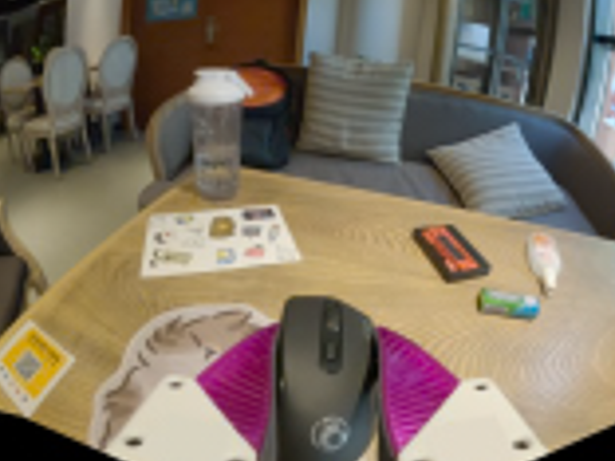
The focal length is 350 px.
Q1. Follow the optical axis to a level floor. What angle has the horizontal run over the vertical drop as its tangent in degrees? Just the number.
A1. 56

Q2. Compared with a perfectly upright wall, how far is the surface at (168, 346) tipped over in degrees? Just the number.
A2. 90

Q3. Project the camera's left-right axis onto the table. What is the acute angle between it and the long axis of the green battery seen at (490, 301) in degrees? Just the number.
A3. 21

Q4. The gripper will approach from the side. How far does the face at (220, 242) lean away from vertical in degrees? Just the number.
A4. 89

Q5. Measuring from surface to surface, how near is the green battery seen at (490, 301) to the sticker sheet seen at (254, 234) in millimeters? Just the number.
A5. 252

